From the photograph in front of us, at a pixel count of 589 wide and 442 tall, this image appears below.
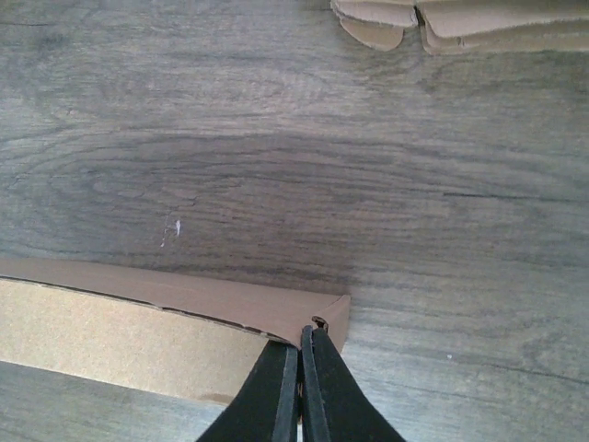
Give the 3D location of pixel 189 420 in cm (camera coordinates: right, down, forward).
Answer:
(-7.0, 13.4, 24.0)

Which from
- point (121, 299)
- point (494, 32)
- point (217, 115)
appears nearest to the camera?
point (121, 299)

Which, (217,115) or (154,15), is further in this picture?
(154,15)

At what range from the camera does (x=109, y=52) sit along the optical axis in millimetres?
313

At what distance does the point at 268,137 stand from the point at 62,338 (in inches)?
7.44

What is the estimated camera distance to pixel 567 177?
0.222 meters

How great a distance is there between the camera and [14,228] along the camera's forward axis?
0.298m

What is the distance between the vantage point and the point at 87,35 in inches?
12.67

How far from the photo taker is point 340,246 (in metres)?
0.242

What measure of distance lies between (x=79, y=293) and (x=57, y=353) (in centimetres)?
2.1

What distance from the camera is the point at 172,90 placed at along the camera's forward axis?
0.959ft

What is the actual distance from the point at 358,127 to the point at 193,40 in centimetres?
16.0

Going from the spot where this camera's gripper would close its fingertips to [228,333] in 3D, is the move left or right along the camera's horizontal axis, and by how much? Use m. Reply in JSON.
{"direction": "left", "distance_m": 0.021}

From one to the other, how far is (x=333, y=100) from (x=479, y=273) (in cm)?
15.3

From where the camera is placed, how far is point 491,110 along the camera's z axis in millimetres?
238

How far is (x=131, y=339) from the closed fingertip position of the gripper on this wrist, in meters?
0.057

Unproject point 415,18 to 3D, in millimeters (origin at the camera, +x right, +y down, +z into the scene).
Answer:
(80, -132, 233)

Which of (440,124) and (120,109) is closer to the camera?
(440,124)

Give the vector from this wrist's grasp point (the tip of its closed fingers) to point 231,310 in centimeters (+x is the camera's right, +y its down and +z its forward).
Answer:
(-2.2, -0.5, 2.4)

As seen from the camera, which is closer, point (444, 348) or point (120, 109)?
point (444, 348)

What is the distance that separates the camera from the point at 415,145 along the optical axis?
0.802 feet

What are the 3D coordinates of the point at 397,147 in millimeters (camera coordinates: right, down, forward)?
(72, -50, 247)

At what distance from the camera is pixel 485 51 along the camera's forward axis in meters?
0.245

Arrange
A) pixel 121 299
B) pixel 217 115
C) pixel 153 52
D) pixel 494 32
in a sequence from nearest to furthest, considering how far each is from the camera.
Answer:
pixel 121 299 → pixel 494 32 → pixel 217 115 → pixel 153 52

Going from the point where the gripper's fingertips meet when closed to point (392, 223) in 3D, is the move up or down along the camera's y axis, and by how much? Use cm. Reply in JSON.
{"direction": "up", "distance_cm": 3.3}

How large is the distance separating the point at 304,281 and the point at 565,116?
0.200 metres
